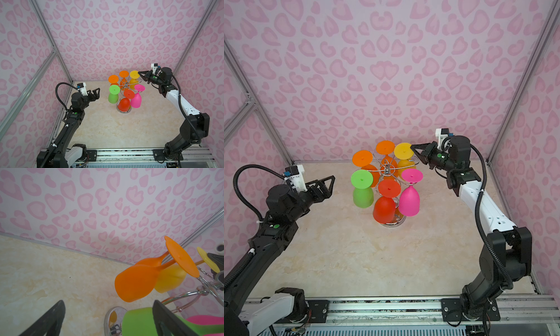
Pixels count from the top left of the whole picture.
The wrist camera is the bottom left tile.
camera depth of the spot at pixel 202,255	10.7 inches.
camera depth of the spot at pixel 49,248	17.0 inches.
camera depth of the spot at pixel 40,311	10.7 inches.
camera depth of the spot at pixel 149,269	8.7 inches.
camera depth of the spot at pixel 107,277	20.3 inches.
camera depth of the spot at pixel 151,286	8.9 inches.
